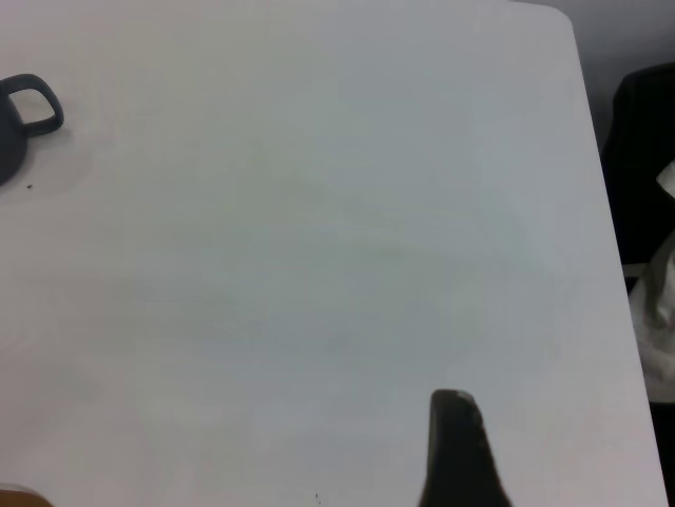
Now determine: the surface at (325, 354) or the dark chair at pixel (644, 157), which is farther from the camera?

the dark chair at pixel (644, 157)

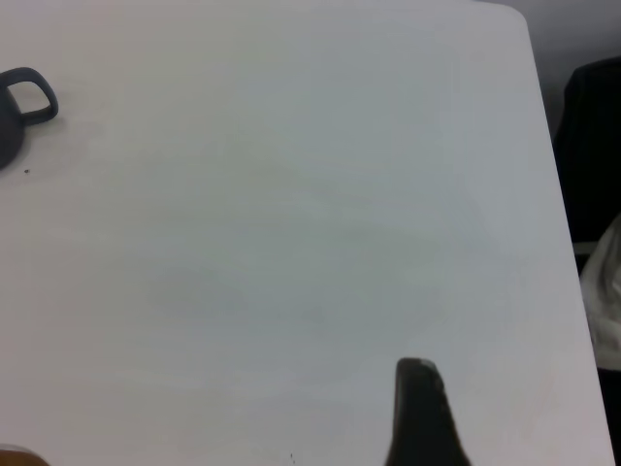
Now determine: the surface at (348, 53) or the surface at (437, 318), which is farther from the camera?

the surface at (348, 53)

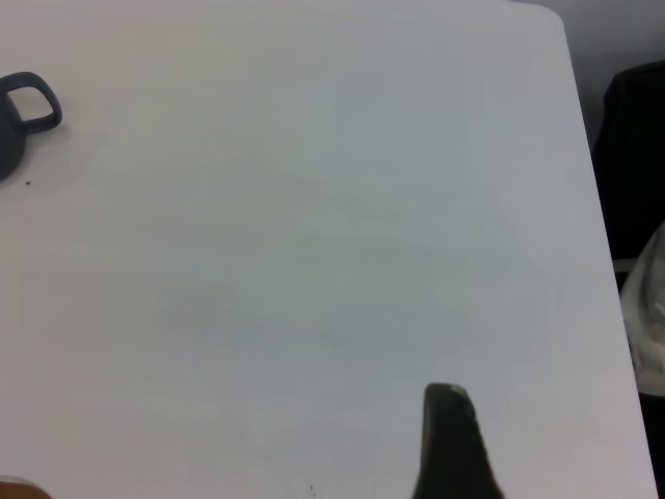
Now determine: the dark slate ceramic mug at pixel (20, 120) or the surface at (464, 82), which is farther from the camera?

the surface at (464, 82)

